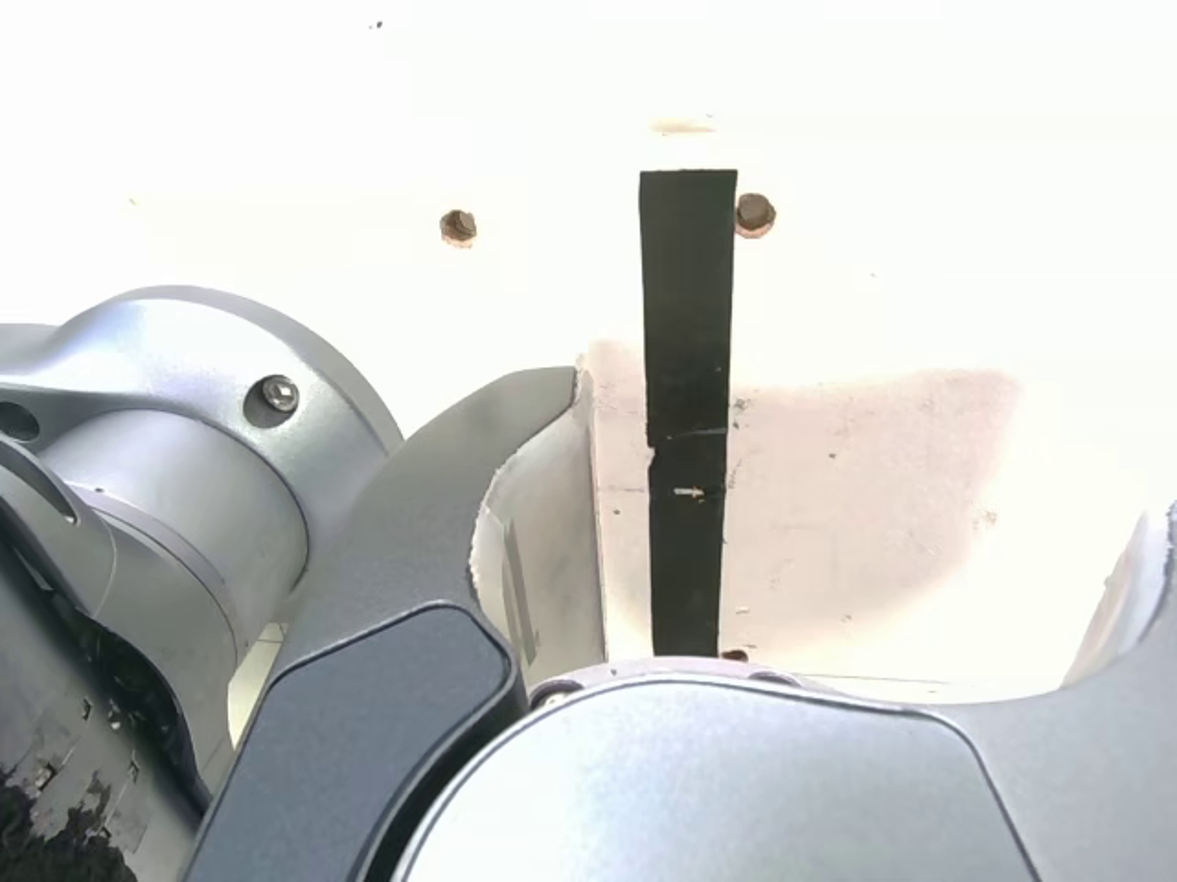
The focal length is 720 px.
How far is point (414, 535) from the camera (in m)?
0.08
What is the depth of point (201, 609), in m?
0.14
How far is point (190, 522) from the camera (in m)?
0.15
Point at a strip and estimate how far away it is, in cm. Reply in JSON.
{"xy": [688, 412], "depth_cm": 17.7}
